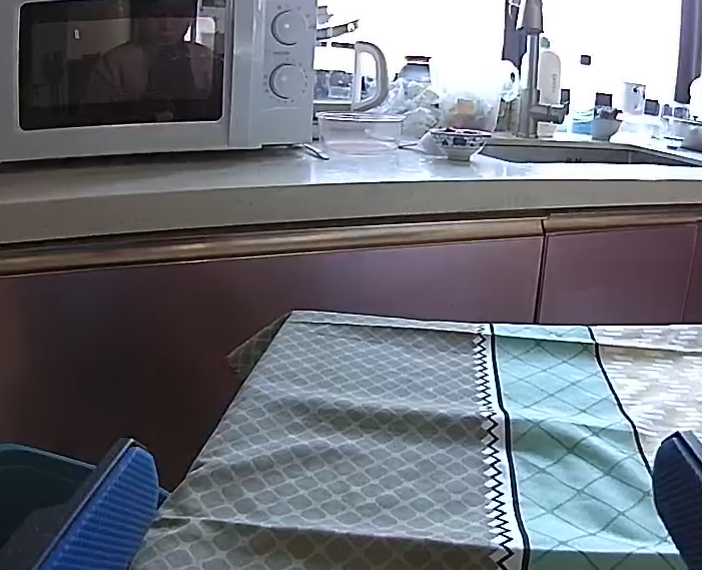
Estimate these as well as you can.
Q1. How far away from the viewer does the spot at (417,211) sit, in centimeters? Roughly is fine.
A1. 71 centimeters

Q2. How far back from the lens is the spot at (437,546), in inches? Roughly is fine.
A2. 10 inches

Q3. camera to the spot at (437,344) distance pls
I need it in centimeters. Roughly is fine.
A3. 47 centimeters

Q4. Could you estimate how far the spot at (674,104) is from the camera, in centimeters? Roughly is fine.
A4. 170 centimeters

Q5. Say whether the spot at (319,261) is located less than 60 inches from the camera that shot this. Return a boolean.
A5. true

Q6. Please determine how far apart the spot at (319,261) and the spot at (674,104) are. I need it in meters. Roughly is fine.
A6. 1.56 meters

